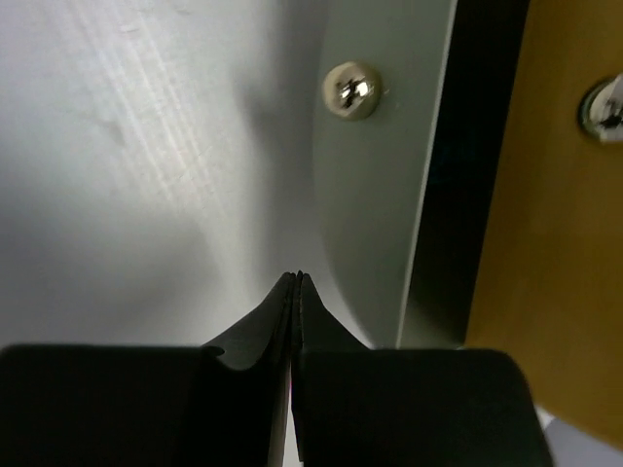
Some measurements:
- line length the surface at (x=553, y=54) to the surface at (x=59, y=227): 19.5cm
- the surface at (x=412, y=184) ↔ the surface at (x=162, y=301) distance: 13.3cm
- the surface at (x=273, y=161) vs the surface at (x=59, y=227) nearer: the surface at (x=59, y=227)
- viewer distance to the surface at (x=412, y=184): 12.9cm
